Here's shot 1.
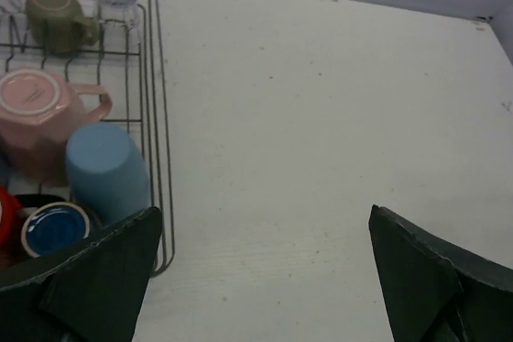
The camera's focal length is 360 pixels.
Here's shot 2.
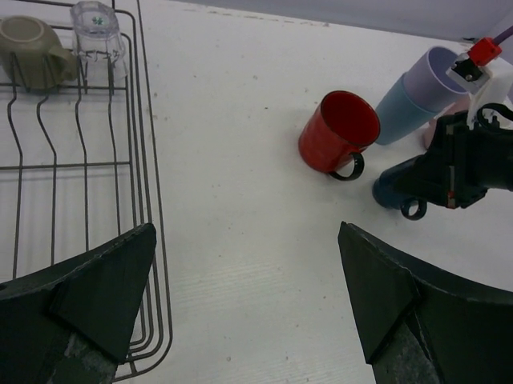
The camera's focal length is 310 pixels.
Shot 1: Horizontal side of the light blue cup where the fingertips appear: right
